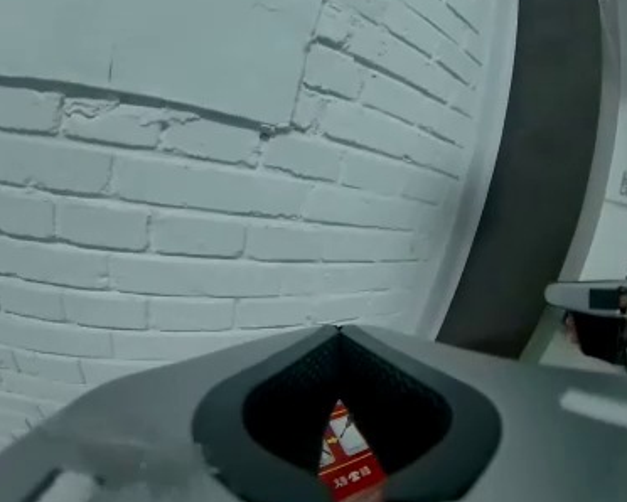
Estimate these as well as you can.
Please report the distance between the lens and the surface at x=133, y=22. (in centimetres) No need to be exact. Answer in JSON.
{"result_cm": 17}

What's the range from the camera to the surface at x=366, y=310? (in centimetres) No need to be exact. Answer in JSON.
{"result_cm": 51}

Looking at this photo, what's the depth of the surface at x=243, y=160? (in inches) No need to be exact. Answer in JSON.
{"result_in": 12}

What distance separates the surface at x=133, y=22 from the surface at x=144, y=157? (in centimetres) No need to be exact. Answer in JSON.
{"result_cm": 15}

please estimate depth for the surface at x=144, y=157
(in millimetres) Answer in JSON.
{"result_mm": 247}

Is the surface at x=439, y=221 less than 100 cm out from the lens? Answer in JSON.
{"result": true}

